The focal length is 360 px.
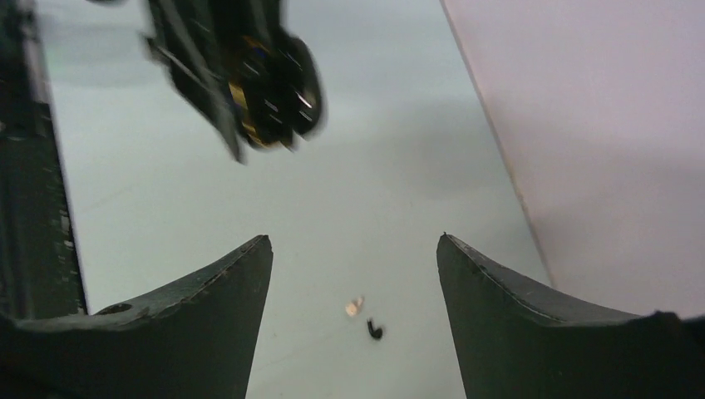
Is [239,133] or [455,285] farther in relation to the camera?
[239,133]

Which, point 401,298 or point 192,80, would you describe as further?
point 401,298

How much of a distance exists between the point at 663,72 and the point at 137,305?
0.665 meters

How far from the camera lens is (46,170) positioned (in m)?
0.405

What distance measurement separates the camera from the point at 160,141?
1.526 feet

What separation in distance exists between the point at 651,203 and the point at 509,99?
30.3 centimetres

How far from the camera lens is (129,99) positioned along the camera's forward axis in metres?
0.464

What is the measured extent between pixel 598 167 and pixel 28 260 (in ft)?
2.587

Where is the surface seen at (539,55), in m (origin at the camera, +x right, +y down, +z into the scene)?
(0.331, -0.262, 0.637)

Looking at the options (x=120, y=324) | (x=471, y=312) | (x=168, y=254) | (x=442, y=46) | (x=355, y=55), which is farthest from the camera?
(x=442, y=46)

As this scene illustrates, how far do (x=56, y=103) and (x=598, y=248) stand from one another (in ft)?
2.711

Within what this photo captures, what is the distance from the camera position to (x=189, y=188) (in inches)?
18.30

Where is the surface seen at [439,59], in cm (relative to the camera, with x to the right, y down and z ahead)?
(17.1, -28.9, 72.6)

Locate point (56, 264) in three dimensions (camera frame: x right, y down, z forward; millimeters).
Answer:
(-326, 69, 385)

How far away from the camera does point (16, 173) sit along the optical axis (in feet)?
1.288

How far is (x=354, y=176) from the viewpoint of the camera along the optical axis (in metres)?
0.569

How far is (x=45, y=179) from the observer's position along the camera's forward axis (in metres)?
0.402

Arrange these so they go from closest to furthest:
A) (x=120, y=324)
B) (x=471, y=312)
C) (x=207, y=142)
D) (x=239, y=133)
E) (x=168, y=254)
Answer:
(x=120, y=324), (x=471, y=312), (x=239, y=133), (x=168, y=254), (x=207, y=142)

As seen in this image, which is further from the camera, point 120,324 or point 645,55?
point 645,55

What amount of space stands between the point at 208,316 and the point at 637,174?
2.156 feet

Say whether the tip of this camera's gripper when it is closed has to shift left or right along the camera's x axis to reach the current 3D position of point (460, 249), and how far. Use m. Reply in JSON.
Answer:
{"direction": "right", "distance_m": 0.036}

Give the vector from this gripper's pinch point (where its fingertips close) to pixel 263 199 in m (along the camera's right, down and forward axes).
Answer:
(-0.127, -0.019, 0.350)

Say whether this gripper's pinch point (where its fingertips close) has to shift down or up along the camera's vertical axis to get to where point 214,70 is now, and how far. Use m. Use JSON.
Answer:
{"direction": "up", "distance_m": 0.086}

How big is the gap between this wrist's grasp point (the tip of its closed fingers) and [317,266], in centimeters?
36.7

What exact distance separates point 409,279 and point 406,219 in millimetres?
97

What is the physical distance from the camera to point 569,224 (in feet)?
2.122

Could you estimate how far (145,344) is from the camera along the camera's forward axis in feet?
0.198
